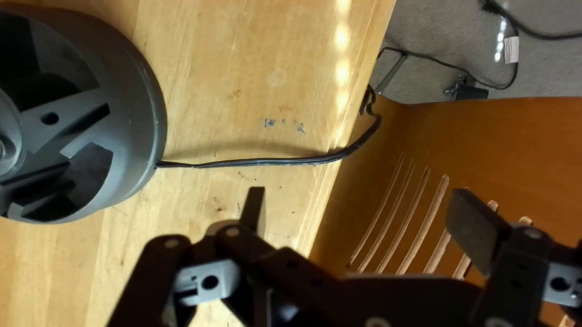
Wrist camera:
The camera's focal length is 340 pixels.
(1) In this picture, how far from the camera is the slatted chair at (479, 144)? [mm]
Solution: 349 mm.
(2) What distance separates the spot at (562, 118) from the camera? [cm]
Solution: 26.3 cm.
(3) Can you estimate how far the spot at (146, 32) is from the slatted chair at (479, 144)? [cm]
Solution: 33.0 cm.
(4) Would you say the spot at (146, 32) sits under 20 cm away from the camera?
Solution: Nope.
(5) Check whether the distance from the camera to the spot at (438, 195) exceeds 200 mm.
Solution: Yep.
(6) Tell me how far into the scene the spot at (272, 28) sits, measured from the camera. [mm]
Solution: 263 mm.
